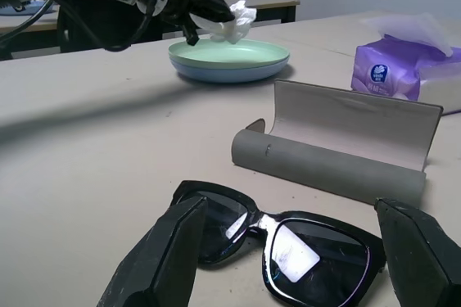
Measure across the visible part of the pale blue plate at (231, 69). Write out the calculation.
True size ≈ 15.2 cm
Opposite edges: (177, 71), (281, 69)
Apparent size = √((281 − 177)² + (71 − 69)²) = 104 px
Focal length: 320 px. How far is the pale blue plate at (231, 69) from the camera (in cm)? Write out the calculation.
Distance from the camera = focal length × true size ÷ apparent size = 320 × 15.2 ÷ 104 = 46.8 cm
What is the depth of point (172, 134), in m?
0.323
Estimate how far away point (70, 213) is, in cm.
22.0
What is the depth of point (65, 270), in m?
0.179
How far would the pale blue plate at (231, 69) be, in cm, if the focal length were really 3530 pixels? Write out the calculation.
Distance from the camera = focal length × true size ÷ apparent size = 3530 × 15.2 ÷ 104 = 515.9 cm
